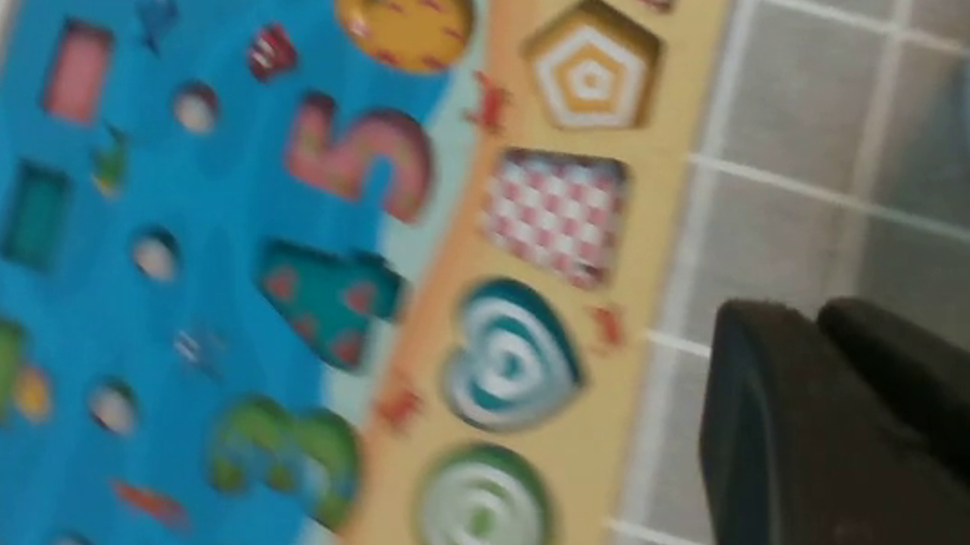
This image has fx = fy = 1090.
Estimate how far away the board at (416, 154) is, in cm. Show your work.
Real size ≈ 18.4 cm
Endpoints: (5, 59), (675, 214)
Size in pixels = √((675 − 5)² + (214 − 59)²) = 688 px
Distance from the camera = focal length × real size / size in pixels = 1090 × 18.4 / 688 = 29.2 cm
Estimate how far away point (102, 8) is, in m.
0.301
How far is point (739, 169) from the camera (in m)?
0.290
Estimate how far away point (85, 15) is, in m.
0.301
